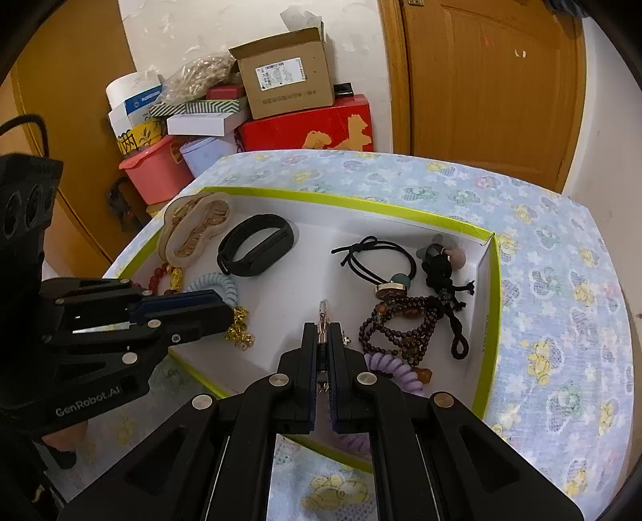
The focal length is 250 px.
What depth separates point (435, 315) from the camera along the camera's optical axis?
12.8 cm

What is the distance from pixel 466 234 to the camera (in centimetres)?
14.5

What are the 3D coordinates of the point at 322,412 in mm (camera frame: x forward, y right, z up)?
(115, 1, -76)

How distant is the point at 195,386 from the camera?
0.135 m

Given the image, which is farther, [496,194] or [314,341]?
[496,194]

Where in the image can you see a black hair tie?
[372,256]

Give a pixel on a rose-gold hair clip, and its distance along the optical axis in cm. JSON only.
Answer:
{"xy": [322, 316], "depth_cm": 14.1}

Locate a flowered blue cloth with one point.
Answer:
(562, 280)

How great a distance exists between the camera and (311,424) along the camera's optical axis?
6.5 centimetres

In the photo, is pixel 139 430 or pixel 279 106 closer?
pixel 139 430

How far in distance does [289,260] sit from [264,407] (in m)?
0.137

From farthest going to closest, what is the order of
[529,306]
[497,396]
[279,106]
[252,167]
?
[279,106] > [252,167] > [529,306] > [497,396]

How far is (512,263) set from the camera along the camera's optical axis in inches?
5.98

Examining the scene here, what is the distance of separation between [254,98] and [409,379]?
757 millimetres

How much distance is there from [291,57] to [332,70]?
0.196 m

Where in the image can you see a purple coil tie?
[395, 372]

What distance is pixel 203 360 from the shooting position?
146 millimetres

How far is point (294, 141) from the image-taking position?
67.2cm

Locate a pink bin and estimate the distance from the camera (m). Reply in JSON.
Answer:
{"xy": [157, 168], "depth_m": 0.623}

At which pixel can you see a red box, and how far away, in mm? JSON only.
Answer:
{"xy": [309, 124], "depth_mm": 628}

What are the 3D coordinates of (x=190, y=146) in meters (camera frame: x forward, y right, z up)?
(0.597, -0.384, 0.365)

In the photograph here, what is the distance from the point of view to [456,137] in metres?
0.700

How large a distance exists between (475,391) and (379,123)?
0.886 m
